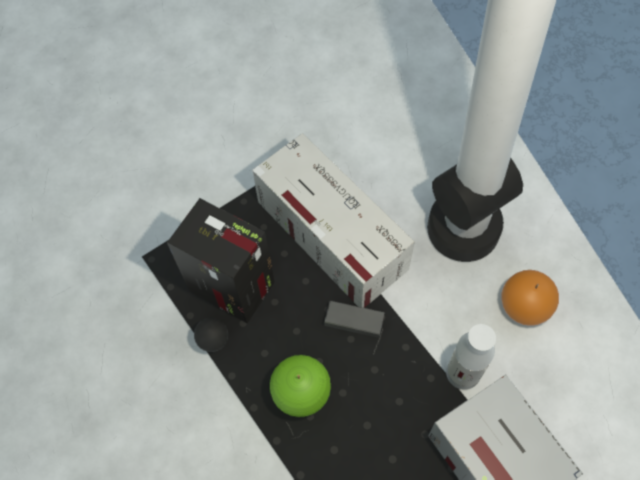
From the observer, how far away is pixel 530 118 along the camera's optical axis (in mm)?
2110

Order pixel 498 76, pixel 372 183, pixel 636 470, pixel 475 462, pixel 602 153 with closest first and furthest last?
pixel 498 76 < pixel 475 462 < pixel 636 470 < pixel 372 183 < pixel 602 153

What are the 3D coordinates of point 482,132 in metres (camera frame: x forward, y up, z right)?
(0.808, 0.112, 0.169)

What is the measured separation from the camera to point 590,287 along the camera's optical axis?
1014mm

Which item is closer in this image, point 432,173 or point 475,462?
point 475,462

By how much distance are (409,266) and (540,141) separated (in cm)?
120.1

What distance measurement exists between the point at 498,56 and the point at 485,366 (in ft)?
1.16

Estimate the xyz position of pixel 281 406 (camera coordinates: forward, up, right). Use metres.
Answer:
(0.909, -0.195, -0.045)

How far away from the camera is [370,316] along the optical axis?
984 millimetres

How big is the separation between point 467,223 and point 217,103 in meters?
0.44

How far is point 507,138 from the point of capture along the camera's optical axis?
32.03 inches

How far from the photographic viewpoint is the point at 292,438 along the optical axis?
935 millimetres

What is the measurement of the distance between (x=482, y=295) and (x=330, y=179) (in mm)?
250

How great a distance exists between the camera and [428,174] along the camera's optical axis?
109.2 centimetres

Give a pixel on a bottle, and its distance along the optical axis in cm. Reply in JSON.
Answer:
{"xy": [471, 357], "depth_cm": 86.0}

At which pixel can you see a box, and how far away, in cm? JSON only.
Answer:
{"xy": [333, 220], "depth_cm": 96.2}

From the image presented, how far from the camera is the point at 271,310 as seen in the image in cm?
100.7

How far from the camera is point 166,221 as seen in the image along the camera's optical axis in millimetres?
1069

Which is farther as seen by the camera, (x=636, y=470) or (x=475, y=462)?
(x=636, y=470)
